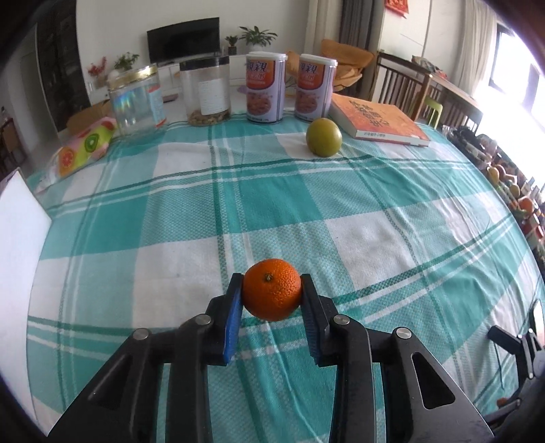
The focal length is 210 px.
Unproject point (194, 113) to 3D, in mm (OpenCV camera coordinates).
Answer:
(-128, -189, 303)

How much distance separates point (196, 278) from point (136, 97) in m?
0.302

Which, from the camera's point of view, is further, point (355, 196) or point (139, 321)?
point (355, 196)

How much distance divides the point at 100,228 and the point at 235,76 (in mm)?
2566

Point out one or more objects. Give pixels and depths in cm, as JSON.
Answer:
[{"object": "table", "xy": [375, 191], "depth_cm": 23.1}, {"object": "book", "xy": [378, 119], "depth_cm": 32.8}]

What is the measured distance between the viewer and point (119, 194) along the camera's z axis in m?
0.211

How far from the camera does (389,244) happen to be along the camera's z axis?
18.3 cm

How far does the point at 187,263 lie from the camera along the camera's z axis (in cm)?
16.3

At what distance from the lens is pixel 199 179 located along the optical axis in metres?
0.228

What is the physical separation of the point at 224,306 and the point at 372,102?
510mm

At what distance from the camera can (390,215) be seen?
20.7 centimetres

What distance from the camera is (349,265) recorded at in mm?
169

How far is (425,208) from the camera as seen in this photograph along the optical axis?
218 mm

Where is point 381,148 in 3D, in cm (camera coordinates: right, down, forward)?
(18.8, -13.1, 30.2)

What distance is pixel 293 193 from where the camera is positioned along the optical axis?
0.221 m

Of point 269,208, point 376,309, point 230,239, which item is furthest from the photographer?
point 269,208

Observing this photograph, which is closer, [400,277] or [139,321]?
[139,321]

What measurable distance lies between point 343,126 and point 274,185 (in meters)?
0.209
